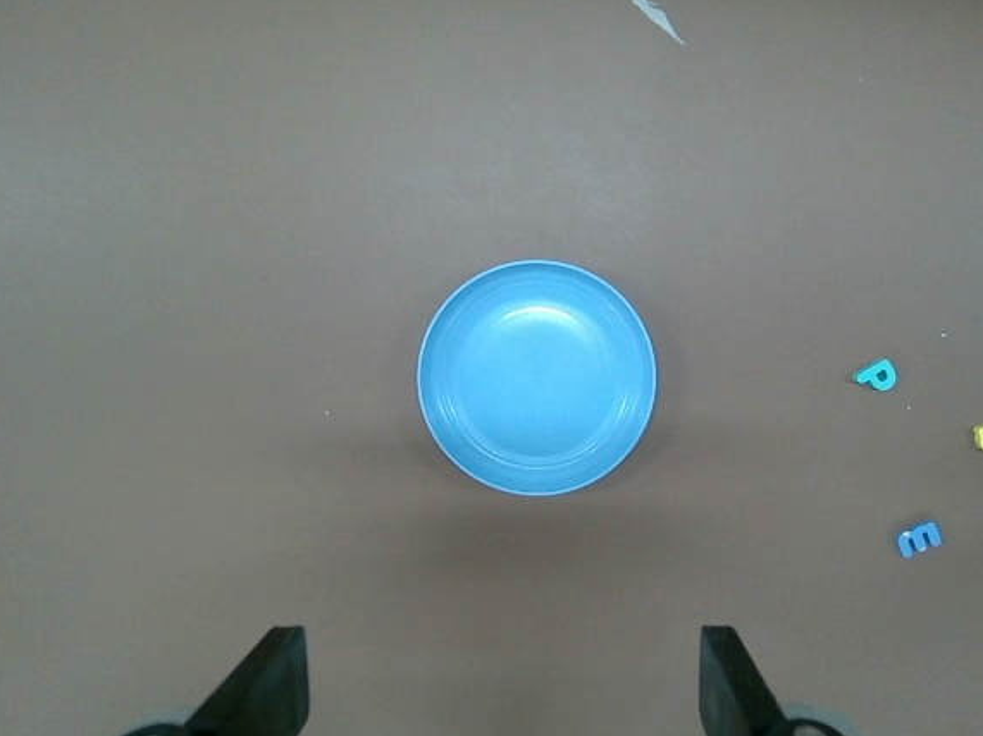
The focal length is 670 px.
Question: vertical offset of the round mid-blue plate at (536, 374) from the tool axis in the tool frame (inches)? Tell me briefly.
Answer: It's 1.5 inches up.

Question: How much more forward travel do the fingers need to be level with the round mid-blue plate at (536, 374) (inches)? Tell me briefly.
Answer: Looks like 16.2 inches.

